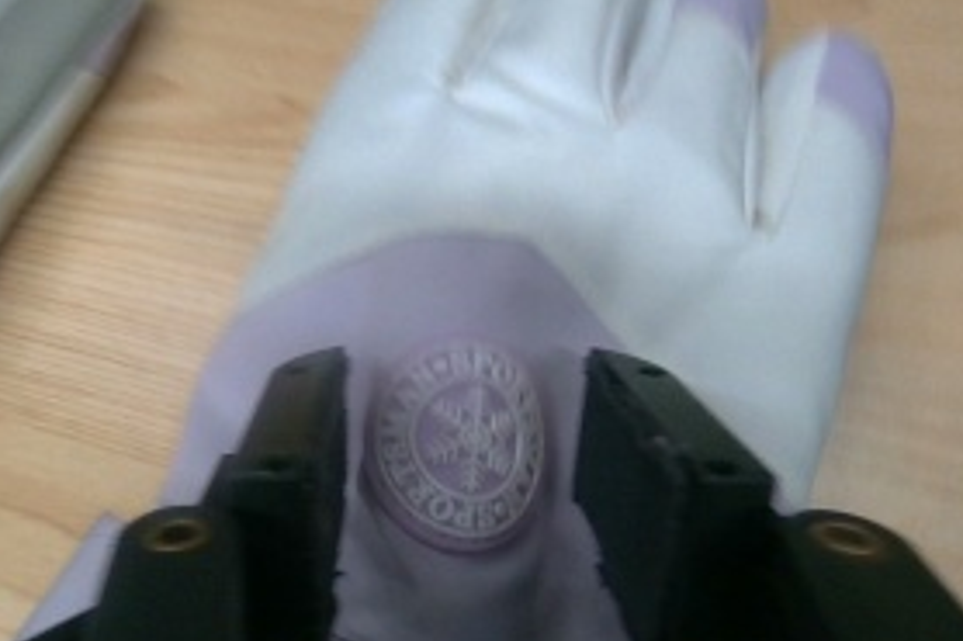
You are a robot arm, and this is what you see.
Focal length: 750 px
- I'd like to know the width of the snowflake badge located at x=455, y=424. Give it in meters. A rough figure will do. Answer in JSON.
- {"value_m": 0.02}
